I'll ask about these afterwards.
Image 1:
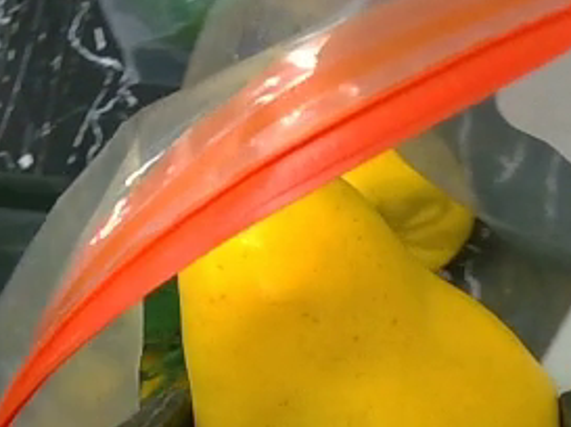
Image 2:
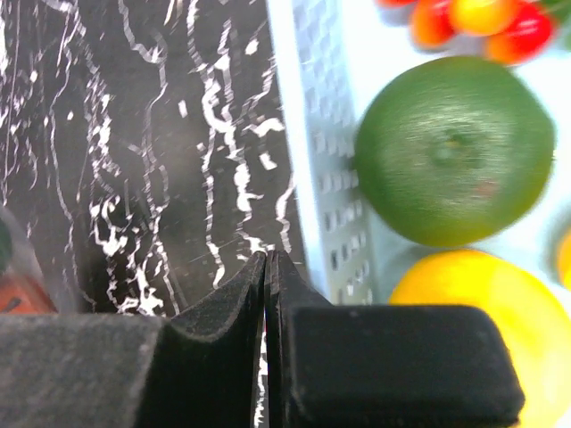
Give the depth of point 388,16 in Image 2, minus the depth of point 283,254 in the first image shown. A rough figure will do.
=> 0.06 meters.
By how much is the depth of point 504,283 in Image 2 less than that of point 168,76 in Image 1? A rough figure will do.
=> 0.22 meters.
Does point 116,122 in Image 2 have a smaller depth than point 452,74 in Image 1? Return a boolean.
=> False
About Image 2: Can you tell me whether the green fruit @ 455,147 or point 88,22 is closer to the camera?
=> The green fruit @ 455,147.
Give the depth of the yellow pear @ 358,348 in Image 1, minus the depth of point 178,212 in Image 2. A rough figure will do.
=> -0.12 meters.
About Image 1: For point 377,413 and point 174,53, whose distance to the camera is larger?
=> Point 174,53.
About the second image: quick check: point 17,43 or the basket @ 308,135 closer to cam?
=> The basket @ 308,135.
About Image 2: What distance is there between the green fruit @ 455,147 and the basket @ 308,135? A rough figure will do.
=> About 0.05 meters.
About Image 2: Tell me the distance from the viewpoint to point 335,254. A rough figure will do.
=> About 0.13 meters.
